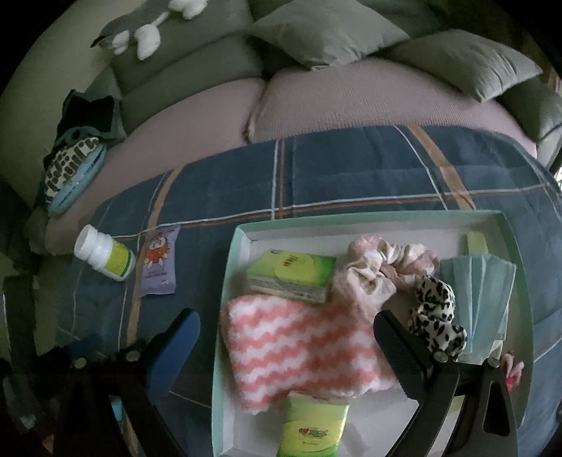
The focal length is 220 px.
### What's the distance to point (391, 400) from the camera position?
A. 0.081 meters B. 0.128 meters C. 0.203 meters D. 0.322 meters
B

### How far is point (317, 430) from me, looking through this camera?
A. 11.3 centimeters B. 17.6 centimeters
A

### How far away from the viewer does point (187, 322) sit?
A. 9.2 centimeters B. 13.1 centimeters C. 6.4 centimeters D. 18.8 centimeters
A

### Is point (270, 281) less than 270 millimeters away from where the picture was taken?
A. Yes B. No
A

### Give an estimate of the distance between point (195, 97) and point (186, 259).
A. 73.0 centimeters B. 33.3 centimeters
A

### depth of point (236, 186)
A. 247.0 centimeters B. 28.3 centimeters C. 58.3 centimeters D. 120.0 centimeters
B

